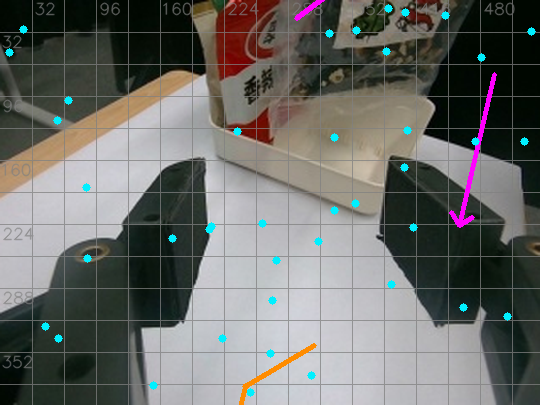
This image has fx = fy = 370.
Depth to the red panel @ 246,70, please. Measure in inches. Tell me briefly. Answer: Close to 14.4 inches.
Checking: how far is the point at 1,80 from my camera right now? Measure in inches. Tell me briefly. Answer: The camera is 61.2 inches from the point at 1,80.
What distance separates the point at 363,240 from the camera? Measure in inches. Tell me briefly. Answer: 14.9 inches or so.
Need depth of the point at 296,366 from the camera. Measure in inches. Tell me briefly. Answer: Maybe 10.9 inches.
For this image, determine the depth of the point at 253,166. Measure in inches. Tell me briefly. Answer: Somewhere near 16.9 inches.
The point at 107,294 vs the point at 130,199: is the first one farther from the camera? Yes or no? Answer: no
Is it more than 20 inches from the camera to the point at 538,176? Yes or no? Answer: yes
